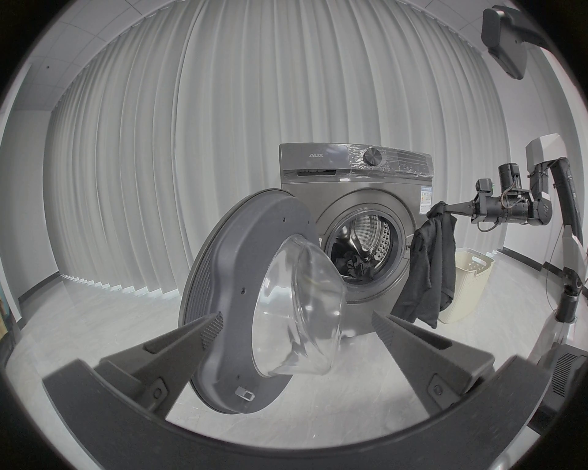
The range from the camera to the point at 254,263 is 18.8 centimetres.
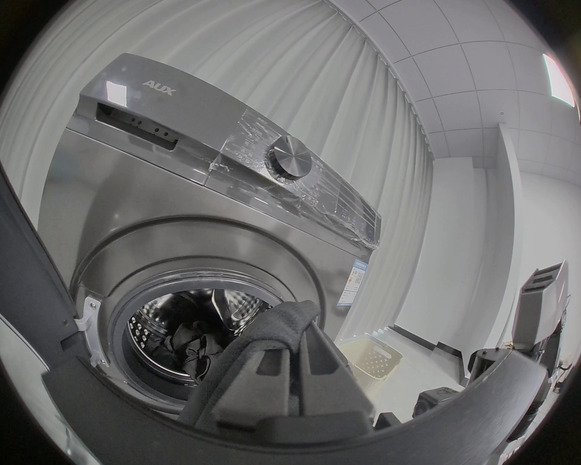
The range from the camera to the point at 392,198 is 116.2 centimetres.
